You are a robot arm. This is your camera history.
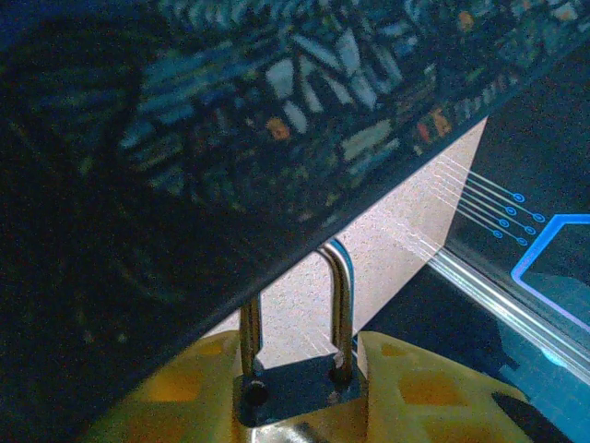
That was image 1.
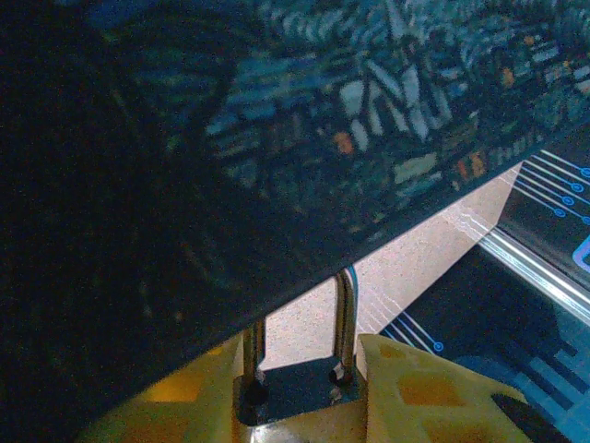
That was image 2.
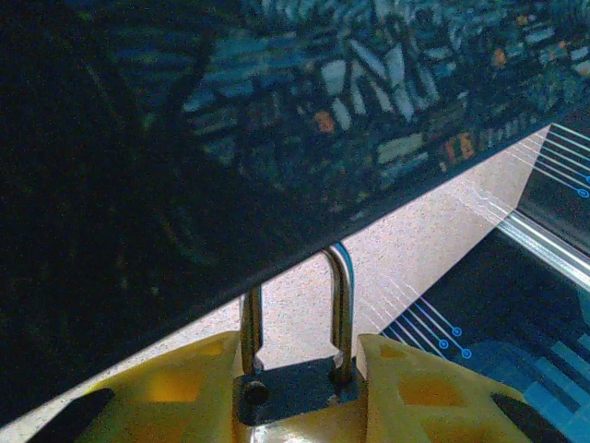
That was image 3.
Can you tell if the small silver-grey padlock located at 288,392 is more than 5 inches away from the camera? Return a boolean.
false
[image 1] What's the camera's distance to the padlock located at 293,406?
approx. 3.0 inches
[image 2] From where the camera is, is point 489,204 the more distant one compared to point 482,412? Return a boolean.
true
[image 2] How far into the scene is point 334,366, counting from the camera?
approx. 3.4 inches
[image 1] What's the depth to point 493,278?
approx. 29.3 inches
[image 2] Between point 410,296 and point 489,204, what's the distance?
approx. 8.9 inches
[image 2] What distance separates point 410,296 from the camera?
approx. 27.8 inches
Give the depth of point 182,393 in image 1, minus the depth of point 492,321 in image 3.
-24.9 inches
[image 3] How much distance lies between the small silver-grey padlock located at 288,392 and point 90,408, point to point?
approx. 1.7 inches
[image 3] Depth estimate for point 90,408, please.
approx. 2.3 inches
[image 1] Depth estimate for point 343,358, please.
approx. 3.4 inches
